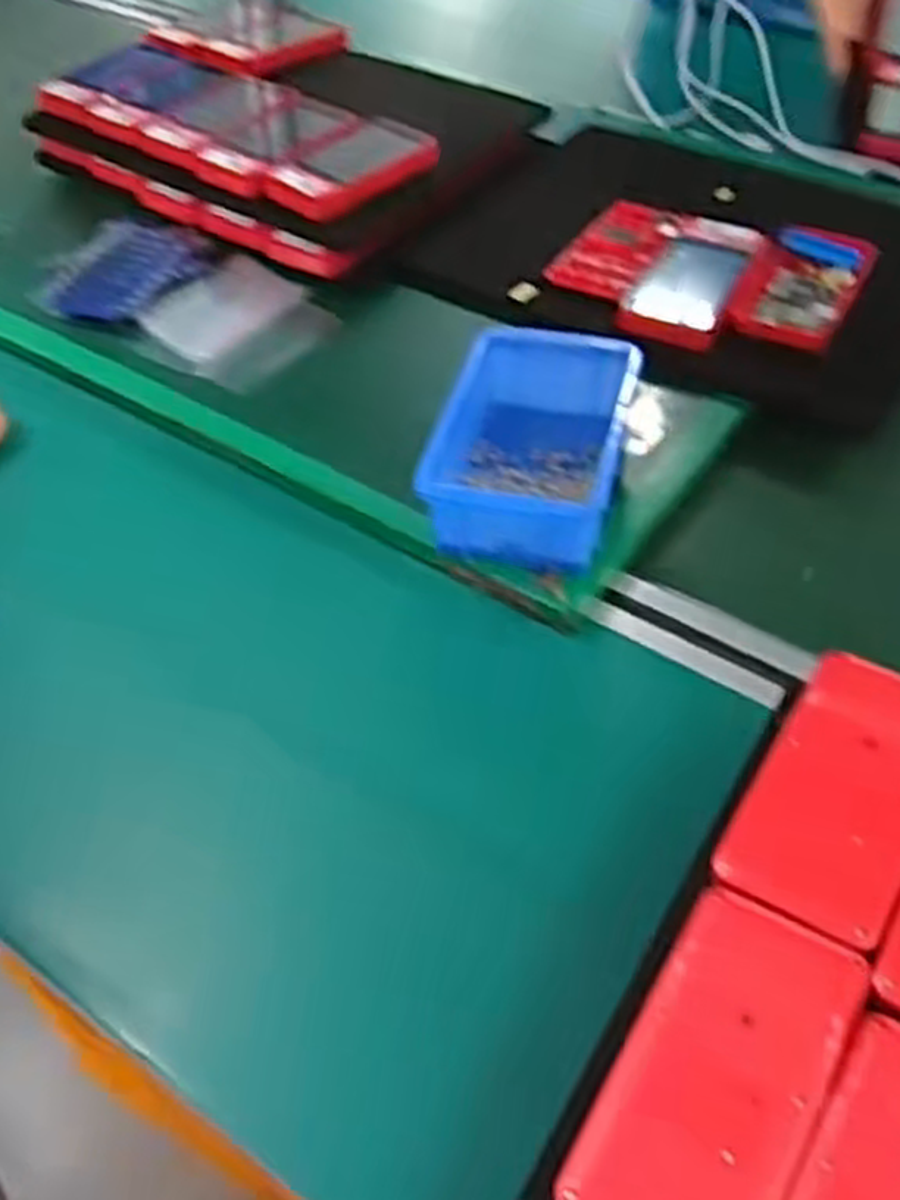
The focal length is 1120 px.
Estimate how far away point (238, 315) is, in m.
0.764
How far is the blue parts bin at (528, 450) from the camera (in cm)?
62.3
